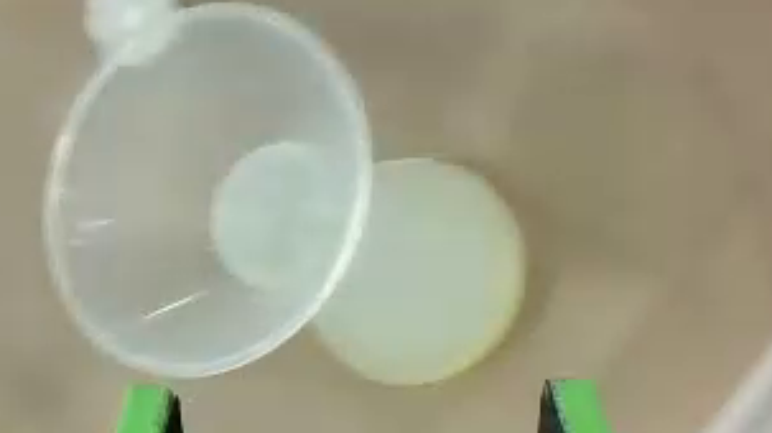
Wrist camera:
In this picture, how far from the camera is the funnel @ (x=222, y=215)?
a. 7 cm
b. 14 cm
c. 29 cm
c
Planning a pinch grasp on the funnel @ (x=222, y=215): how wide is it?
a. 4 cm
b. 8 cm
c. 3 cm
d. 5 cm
b
